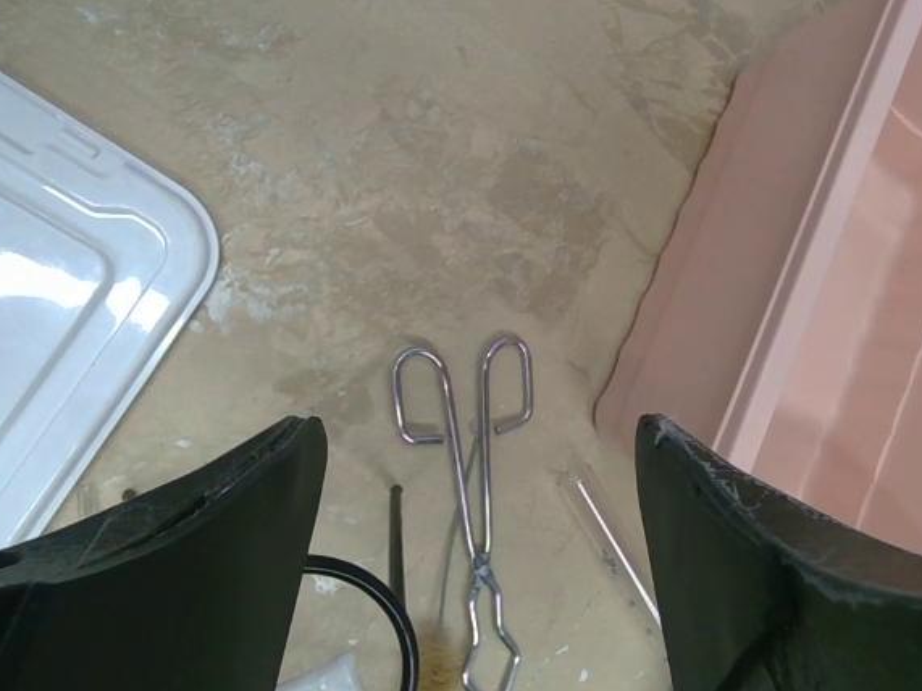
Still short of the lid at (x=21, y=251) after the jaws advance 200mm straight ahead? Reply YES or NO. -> NO
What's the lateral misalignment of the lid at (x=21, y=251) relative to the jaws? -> For the lid at (x=21, y=251): 18.7cm to the left.
